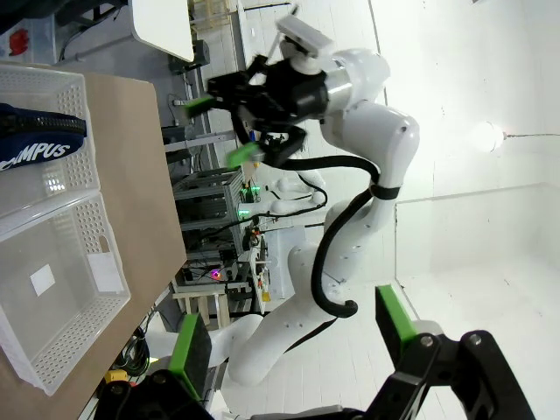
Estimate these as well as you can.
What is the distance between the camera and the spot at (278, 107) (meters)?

0.376 meters

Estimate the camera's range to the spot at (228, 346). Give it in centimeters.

88.2 centimeters

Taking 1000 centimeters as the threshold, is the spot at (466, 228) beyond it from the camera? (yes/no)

no

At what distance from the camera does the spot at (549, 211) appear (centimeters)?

389.1 centimeters

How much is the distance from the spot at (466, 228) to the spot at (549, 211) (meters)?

1.641 meters

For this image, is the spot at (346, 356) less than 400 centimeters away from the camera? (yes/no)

yes

